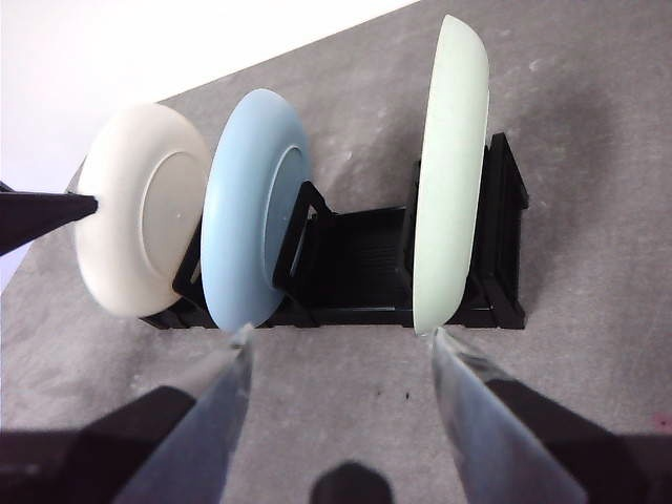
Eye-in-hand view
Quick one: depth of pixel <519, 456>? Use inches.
3.3
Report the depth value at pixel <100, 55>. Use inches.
33.2
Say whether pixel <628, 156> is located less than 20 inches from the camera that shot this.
Yep
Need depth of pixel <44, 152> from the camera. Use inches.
40.1
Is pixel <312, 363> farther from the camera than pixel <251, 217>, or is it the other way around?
pixel <312, 363>
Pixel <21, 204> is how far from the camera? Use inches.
12.5
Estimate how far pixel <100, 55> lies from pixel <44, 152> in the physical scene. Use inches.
12.1
